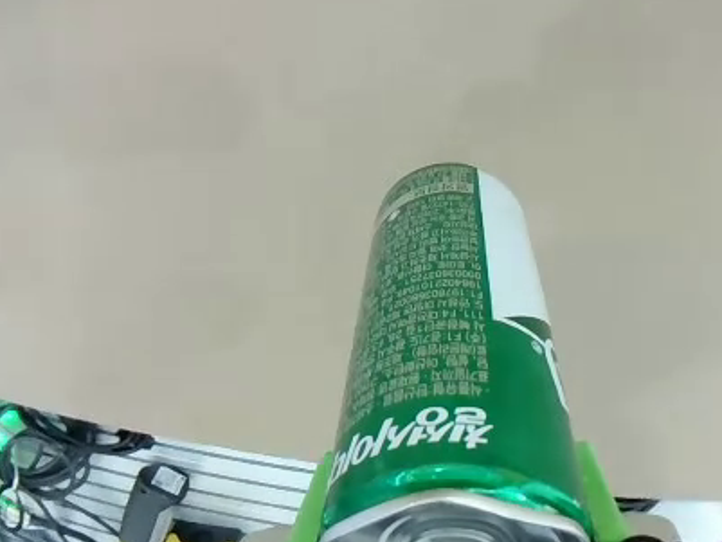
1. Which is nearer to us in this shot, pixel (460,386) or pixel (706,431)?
Pixel (460,386)
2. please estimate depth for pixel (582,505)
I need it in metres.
0.092m
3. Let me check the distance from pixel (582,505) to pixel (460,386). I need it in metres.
0.028m
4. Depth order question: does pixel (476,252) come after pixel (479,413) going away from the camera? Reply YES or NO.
YES
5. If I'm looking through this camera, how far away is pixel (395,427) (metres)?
0.103m
